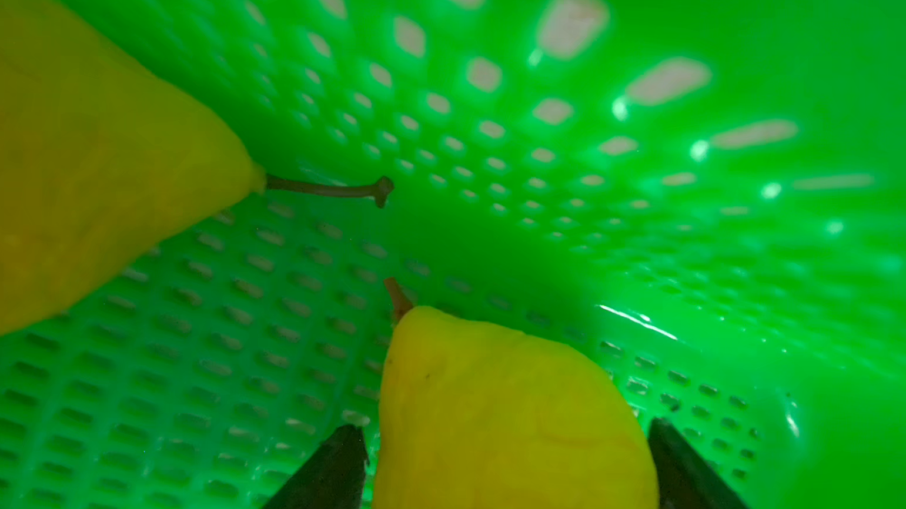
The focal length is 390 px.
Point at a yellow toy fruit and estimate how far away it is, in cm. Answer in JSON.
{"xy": [510, 473], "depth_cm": 6.9}
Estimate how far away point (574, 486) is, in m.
0.068
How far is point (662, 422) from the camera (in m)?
0.091
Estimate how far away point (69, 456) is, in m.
0.092
